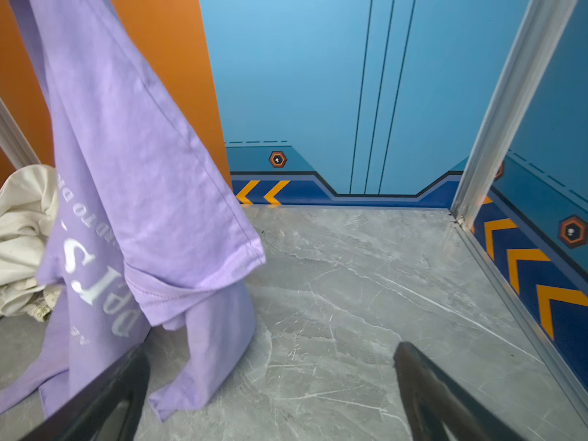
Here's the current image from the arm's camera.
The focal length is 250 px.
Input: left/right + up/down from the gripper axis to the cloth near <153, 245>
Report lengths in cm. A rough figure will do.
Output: left 10 cm; down 3 cm
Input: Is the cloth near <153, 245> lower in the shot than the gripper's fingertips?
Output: no
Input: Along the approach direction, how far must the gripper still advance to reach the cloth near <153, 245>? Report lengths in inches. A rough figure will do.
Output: 4 in
